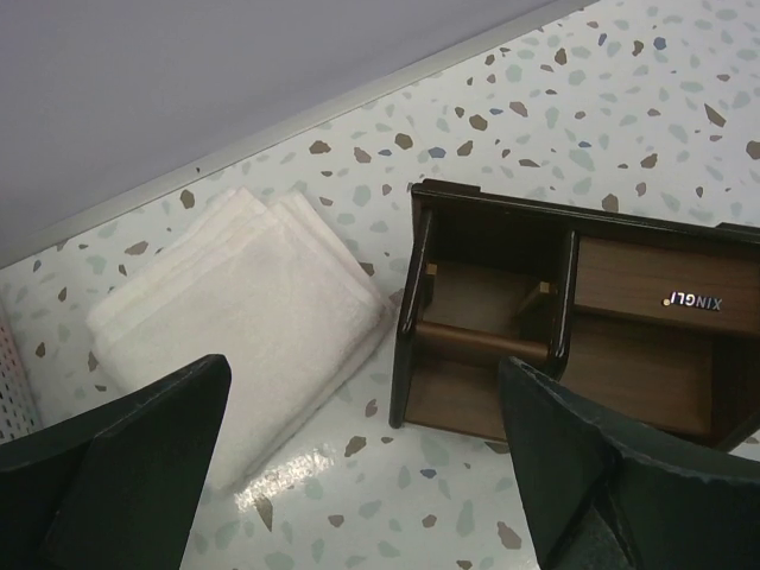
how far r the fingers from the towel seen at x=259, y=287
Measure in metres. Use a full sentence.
The towel seen at x=259, y=287 is located 0.224 meters from the end effector's fingertips.

